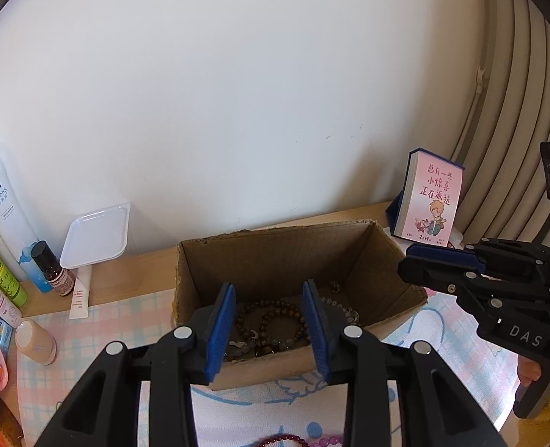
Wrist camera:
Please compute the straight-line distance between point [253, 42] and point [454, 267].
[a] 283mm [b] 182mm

a

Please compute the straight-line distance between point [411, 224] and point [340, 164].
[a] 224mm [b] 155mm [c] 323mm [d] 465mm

b

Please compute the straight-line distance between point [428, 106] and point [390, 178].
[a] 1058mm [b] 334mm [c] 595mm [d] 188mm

d

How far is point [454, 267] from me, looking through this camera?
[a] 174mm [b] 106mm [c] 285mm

b

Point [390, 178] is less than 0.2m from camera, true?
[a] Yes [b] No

b

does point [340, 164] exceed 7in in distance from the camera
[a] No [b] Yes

b

